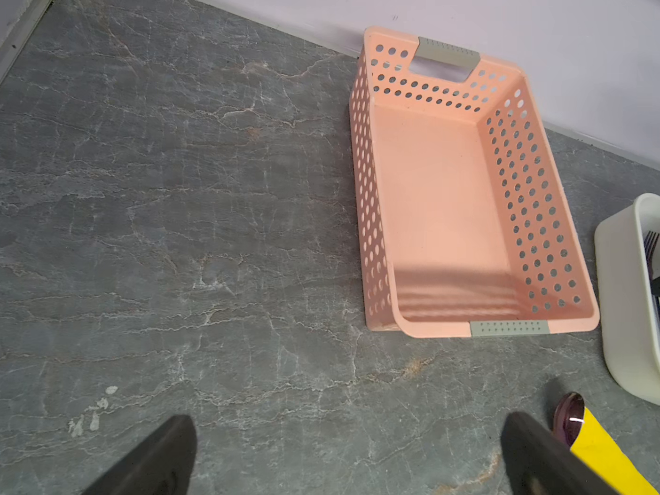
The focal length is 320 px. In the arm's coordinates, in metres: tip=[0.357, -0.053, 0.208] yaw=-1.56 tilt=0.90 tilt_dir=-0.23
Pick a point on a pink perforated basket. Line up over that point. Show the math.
Pink perforated basket: pixel (473, 261)
Going straight down, the gripper lands at: (270, 411)
Error right in the picture ≈ 0.218 m
Error up in the picture ≈ 0.146 m
Picture right, in the arm's axes = (cos(yaw), sin(yaw)) = (cos(-1.56), sin(-1.56)) = (0.011, -1.000)
Picture up, in the arm's axes = (-sin(yaw), cos(yaw)) = (1.000, 0.011)
Move = error right × picture right + error up × picture up = 0.218 × (0.011, -1.000) + 0.146 × (1.000, 0.011) = (0.148, -0.216) m
Goal = tip + move = (0.357, -0.053) + (0.148, -0.216) = (0.505, -0.269) m
Distance to move = √(0.148² + (-0.216)²) = 0.262 m
Already lined up (within 0.02 m)? 0.262 ≥ 0.02, so no
